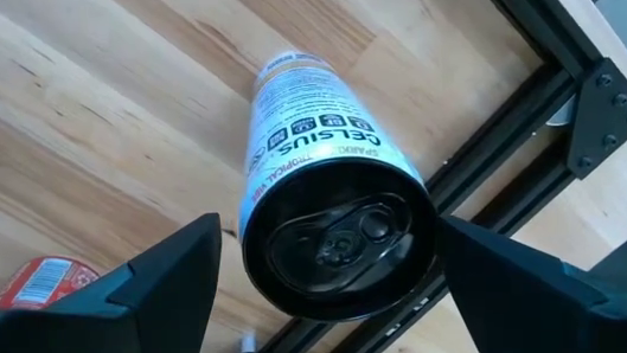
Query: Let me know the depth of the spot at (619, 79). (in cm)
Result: 24.6 centimeters
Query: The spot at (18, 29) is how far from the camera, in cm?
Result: 20.4 centimeters
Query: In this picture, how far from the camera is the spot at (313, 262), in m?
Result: 0.105 meters
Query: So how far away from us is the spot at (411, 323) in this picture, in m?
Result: 0.320 meters
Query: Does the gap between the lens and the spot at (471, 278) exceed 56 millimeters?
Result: yes
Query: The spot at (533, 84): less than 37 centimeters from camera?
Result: yes
